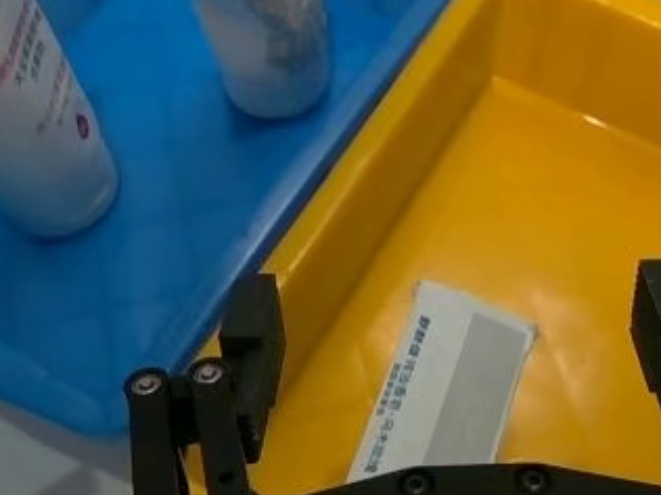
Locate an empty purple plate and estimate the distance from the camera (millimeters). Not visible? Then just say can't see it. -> can't see it
Checking: how far is the yellow tray near column 593, row 151 from my camera right now? A rough figure will do. Not visible? Then just say can't see it. -> About 342 mm
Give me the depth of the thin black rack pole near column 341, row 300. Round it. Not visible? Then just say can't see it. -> can't see it
I'd like the distance from the camera to the blue tray near column 360, row 5. A rough figure will do. Not visible? Then just say can't see it. -> About 380 mm
